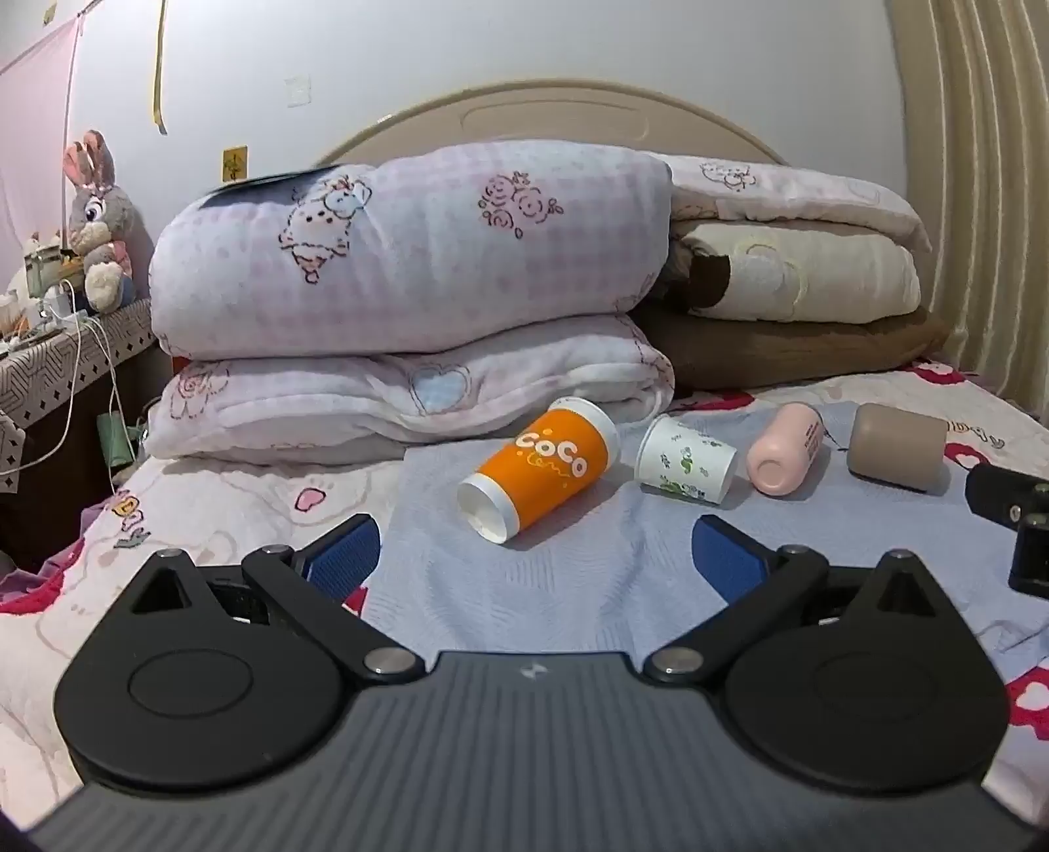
A string stretched from the pale blue cloth near column 602, row 575 to the white leaf-print cup near column 679, row 459 would measure 12.8 cm.
From the image, the width of the orange CoCo cup near column 570, row 447 is estimated at 6.6 cm.
The span of the orange CoCo cup near column 570, row 447 along its longest direction is 15.2 cm.
To fit around the white leaf-print cup near column 679, row 459, the fingers should spread 5.8 cm.
